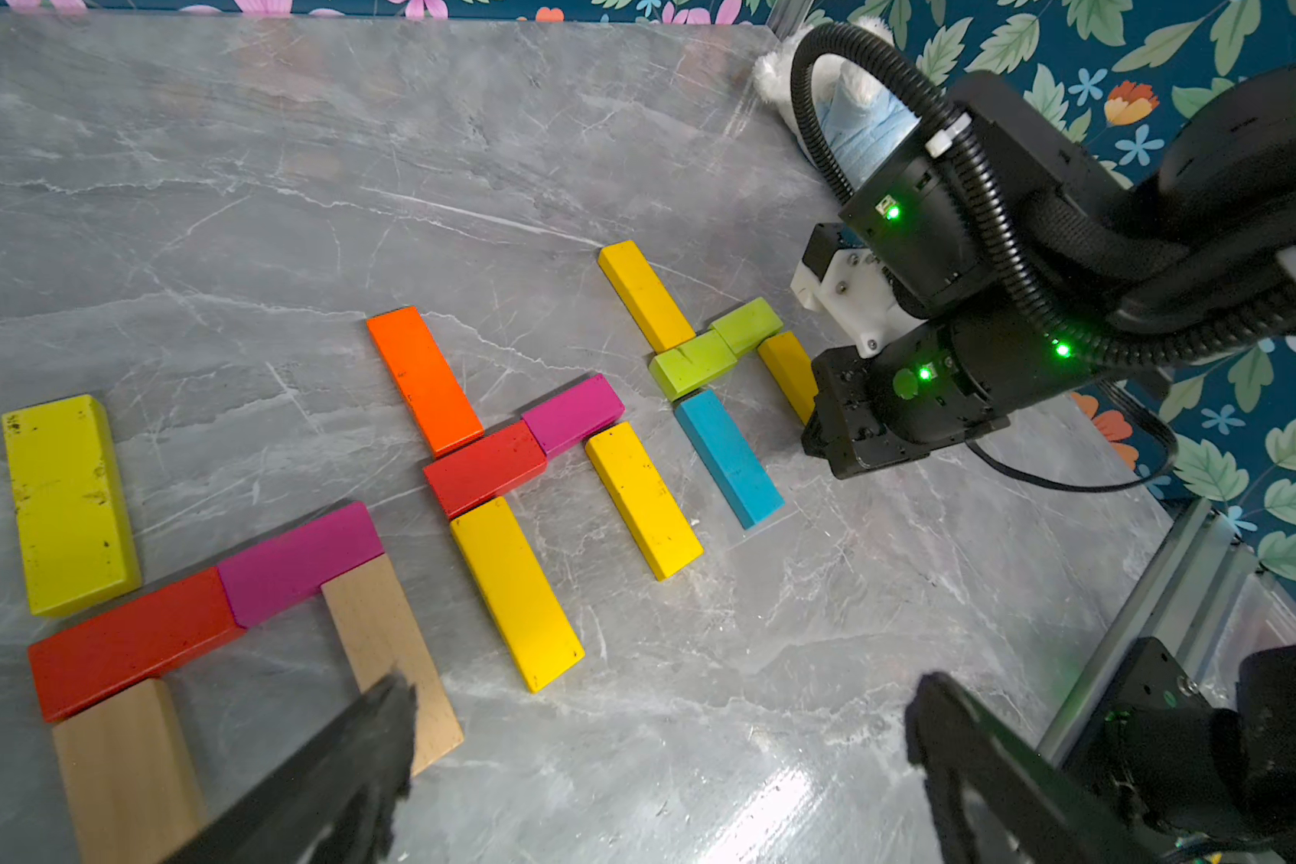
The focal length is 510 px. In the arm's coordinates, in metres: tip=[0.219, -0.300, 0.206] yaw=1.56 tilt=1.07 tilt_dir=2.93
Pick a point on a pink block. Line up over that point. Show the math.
Pink block: pixel (283, 568)
Spot straight below the gripper: (540, 734)
Error right in the image ≈ -0.126 m
Error up in the image ≈ 0.060 m
Image right, in the arm's axes = (cos(yaw), sin(yaw)) = (cos(1.56), sin(1.56)) = (0.011, 1.000)
Image up, in the arm's axes = (-sin(yaw), cos(yaw)) = (-1.000, 0.011)
Move = error right · image right + error up · image up = -0.126 · (0.011, 1.000) + 0.060 · (-1.000, 0.011) = (-0.061, -0.125) m
Target = tip + move = (0.219, -0.300) + (-0.061, -0.125) = (0.158, -0.425) m
Distance to move = √((-0.061)² + (-0.125)²) = 0.139 m
Lined up before moving (within 0.02 m)? 0.139 ≥ 0.02, so no
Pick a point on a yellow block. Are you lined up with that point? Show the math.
Yellow block: pixel (518, 594)
Spot straight below the gripper: (540, 734)
Error right in the image ≈ -0.021 m
Error up in the image ≈ 0.058 m
Image right, in the arm's axes = (cos(yaw), sin(yaw)) = (cos(1.56), sin(1.56)) = (0.011, 1.000)
Image up, in the arm's axes = (-sin(yaw), cos(yaw)) = (-1.000, 0.011)
Move = error right · image right + error up · image up = -0.021 · (0.011, 1.000) + 0.058 · (-1.000, 0.011) = (-0.058, -0.020) m
Target = tip + move = (0.219, -0.300) + (-0.058, -0.020) = (0.161, -0.320) m
Distance to move = √((-0.058)² + (-0.020)²) = 0.061 m
Lined up (within 0.02 m)? 0.061 ≥ 0.02, so no
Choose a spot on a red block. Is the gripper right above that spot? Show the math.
Red block: pixel (176, 623)
Spot straight below the gripper: (540, 734)
Error right in the image ≈ -0.156 m
Error up in the image ≈ 0.035 m
Image right, in the arm's axes = (cos(yaw), sin(yaw)) = (cos(1.56), sin(1.56)) = (0.011, 1.000)
Image up, in the arm's axes = (-sin(yaw), cos(yaw)) = (-1.000, 0.011)
Move = error right · image right + error up · image up = -0.156 · (0.011, 1.000) + 0.035 · (-1.000, 0.011) = (-0.037, -0.156) m
Target = tip + move = (0.219, -0.300) + (-0.037, -0.156) = (0.182, -0.456) m
Distance to move = √((-0.037)² + (-0.156)²) = 0.160 m
Lined up (within 0.02 m)? 0.160 ≥ 0.02, so no
